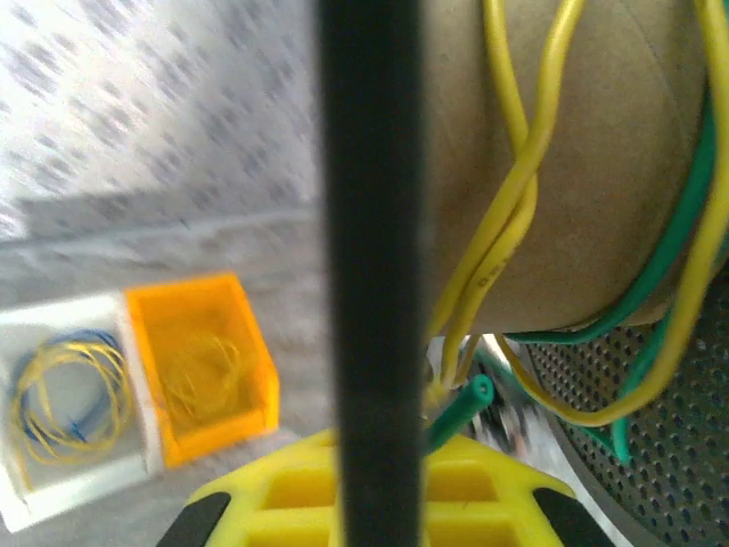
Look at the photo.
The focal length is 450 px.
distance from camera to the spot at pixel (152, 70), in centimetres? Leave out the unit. 43.3
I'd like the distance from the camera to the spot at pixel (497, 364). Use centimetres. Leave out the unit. 35.7
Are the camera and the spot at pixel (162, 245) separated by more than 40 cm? yes
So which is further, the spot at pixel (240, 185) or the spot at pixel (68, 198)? spot at pixel (240, 185)
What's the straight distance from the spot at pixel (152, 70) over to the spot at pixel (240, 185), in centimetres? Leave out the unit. 22.1
